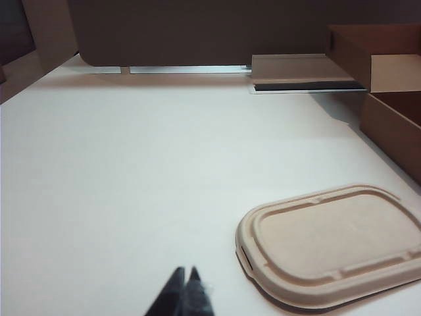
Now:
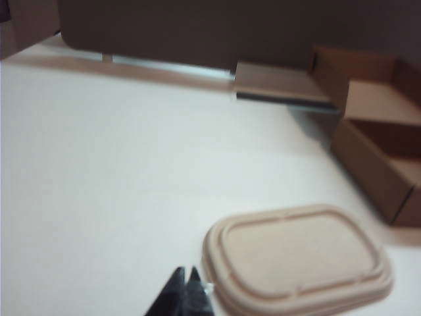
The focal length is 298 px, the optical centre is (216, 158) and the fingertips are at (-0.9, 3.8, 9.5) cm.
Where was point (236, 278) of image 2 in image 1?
[272, 266]
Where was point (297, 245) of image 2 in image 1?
[335, 228]
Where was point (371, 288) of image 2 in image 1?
out of view
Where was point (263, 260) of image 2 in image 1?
[299, 245]
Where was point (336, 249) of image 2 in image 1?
[378, 228]
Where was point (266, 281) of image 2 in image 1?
[305, 266]
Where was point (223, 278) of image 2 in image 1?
[259, 267]
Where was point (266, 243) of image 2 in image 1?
[301, 229]
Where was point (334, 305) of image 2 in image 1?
[382, 285]
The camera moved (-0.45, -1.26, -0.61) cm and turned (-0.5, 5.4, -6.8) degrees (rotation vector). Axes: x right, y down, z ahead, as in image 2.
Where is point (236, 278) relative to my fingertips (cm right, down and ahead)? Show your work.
Match in image 1: (272, 266)
Lens distortion: small
Without the rotation = (272, 266) rotated by (0.5, -5.4, 6.8) degrees = (231, 266)
Shift in y = 266 − 278 = -12 px
Pixels from centre = 266 − 158 = 108 px
Depth = (focal length × move down − pixels from centre × move ahead) / shift = (298 × (-1.26) − 108 × (-0.61)) / (-12) = (-375.48 − (-65.88)) / (-12) = -309.6 / (-12) = 25.8 cm
Right of the camera = (x − centre x) × depth / focal length = (236 − 216) × 25.8 / 298 = 1.7 cm
Down from the camera = (y − centre y) × depth / focal length = (278 − 158) × 25.8 / 298 = 10.4 cm
From the fingertips = (right, down, depth) − fingertips = (1.7, 10.4, 25.8) − (-0.9, 3.8, 9.5) = (2.6, 6.6, 16.3) cm
If I closed now, would that point be between the fingertips? no
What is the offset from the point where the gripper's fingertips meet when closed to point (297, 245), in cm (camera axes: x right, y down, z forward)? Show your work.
Match in image 1: (335, 228)
Lens distortion: small, but the parallax is too slight for a reliable depth
Depth by eye ≈ 30.3 cm
Right of the camera = (x − centre x) × depth / focal length = (297 − 216) × 30.3 / 298 = 8.2 cm
Down from the camera = (y − centre y) × depth / focal length = (245 − 158) × 30.3 / 298 = 8.8 cm
From the fingertips = (right, down, depth) − fingertips = (8.2, 8.8, 30.3) − (-0.9, 3.8, 9.5) = (9.1, 5.0, 20.8) cm
If I closed now, would that point be between the fingertips? no
